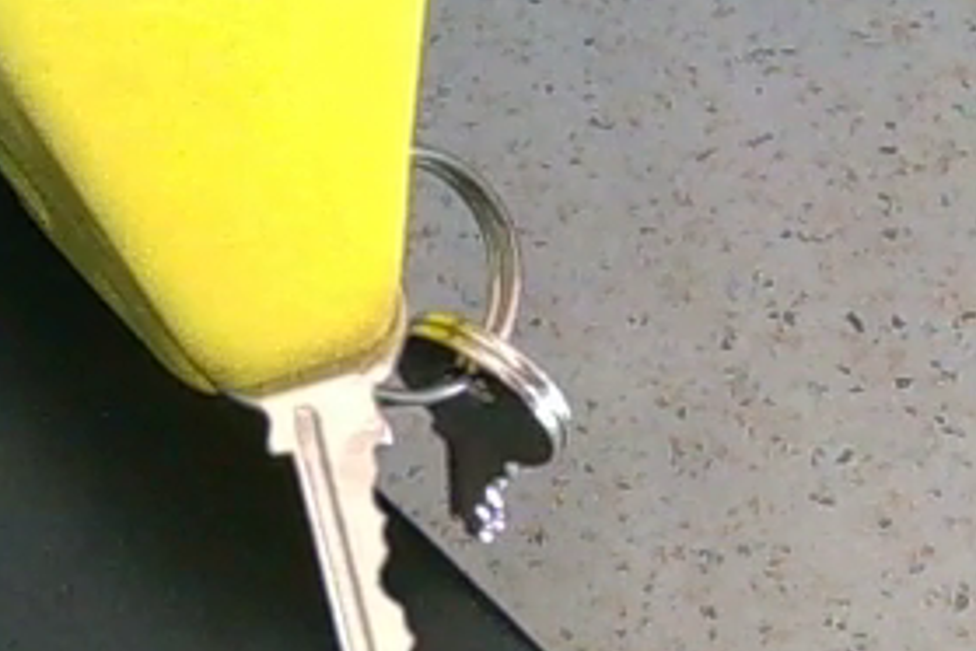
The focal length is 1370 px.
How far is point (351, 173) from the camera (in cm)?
9.4
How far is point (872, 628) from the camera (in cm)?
28.3
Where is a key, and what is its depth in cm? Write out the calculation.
Pixel: (501, 432)
Edges: (439, 434), (561, 391)
Apparent size = sqrt((561 - 439)^2 + (434 - 391)^2) = 129 px
Physical size ≈ 1.0 cm
Depth = focal length * physical size / apparent size = 1370 * 1.0 / 129 = 10.6 cm
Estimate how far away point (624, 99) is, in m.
0.345
